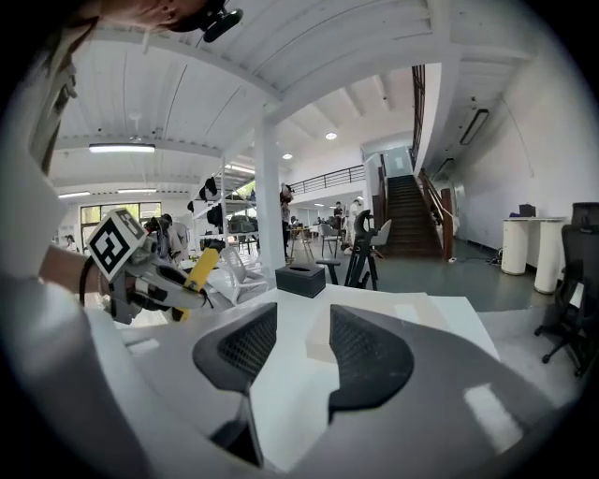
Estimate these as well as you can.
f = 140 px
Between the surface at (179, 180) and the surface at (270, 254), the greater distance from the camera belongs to the surface at (179, 180).
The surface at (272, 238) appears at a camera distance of 177 cm.
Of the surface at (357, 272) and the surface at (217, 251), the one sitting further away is the surface at (357, 272).
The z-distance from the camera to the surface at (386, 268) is 227 cm.
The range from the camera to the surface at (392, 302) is 34 cm.
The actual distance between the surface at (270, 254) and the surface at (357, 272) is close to 122 cm.
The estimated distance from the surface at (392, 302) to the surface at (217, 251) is 45 cm.
